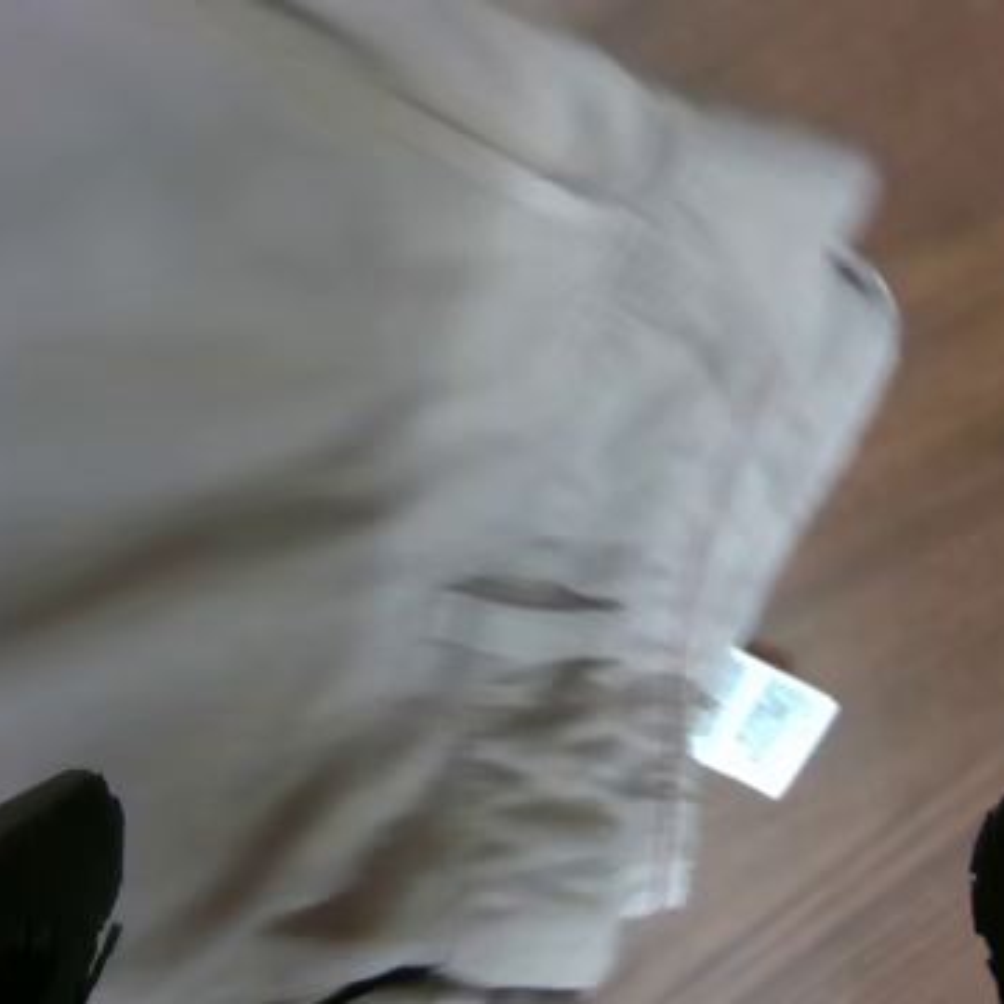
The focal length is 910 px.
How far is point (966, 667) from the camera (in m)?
0.287
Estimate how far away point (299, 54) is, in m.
0.208
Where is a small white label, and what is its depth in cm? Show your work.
Pixel: (759, 734)
Opposite edges: (736, 778), (787, 676)
Size in the image = sqrt((787 - 736)^2 + (778 - 676)^2) = 114 px
Real size ≈ 3.6 cm
Depth = focal length * real size / size in the image = 910 * 3.6 / 114 = 28.7 cm
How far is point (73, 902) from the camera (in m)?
0.087
